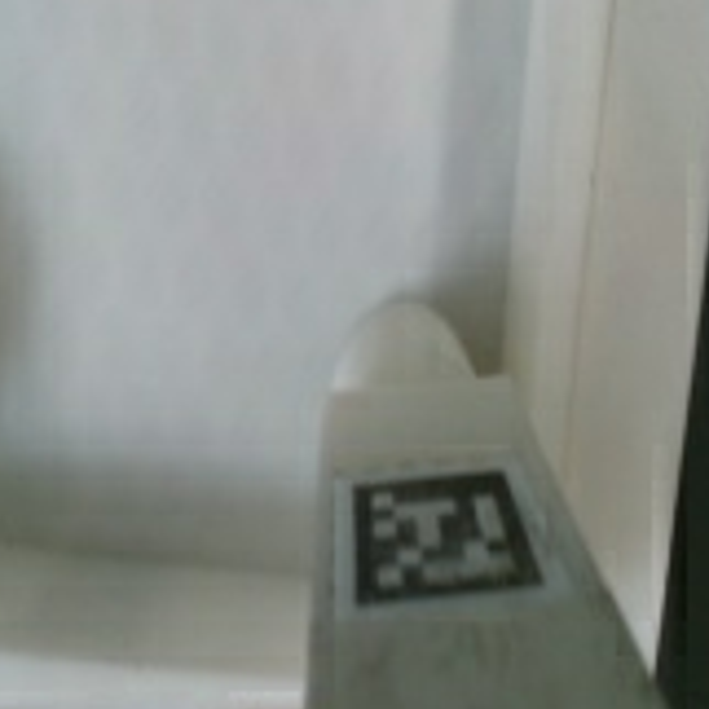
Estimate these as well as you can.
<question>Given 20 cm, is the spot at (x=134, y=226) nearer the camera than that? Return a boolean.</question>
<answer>true</answer>
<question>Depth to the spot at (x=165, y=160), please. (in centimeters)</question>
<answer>13.5</answer>
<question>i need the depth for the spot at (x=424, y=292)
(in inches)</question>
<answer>5.4</answer>
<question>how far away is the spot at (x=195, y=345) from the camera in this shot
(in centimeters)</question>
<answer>13.9</answer>
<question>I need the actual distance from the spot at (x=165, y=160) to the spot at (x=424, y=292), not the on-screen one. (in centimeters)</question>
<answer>5.1</answer>
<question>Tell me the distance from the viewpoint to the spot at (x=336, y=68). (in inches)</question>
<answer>5.2</answer>
